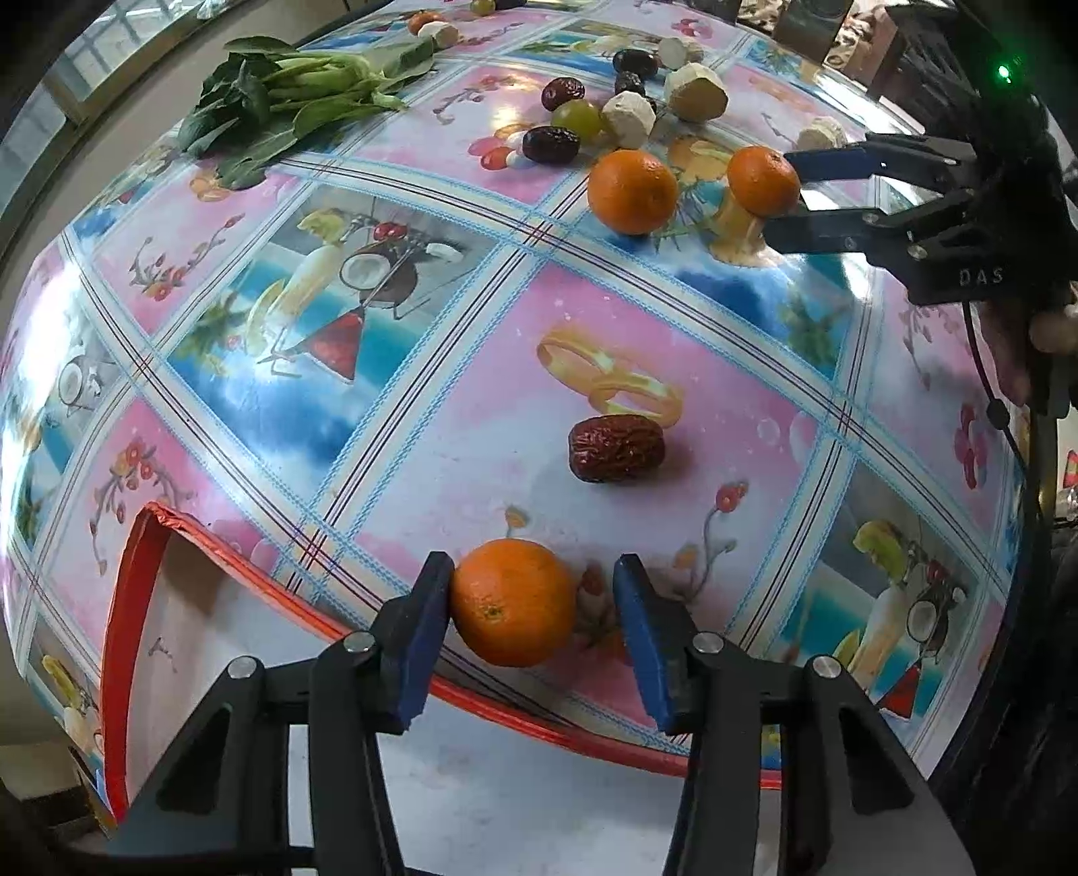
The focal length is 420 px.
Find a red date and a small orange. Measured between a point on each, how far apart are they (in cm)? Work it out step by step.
Red date: at (616, 449), depth: about 11.1 cm
Small orange: at (513, 602), depth: about 9.3 cm
Gap across the image: about 4.5 cm
Depth gap = 11.1 - 9.3 = 1.8 cm
Straight-line distance = sqrt(gap across the image^2 + depth gap^2) = sqrt(4.5^2 + 1.8^2) = 4.8 cm
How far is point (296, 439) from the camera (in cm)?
13.2
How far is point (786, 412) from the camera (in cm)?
12.7
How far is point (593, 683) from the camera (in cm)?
11.3
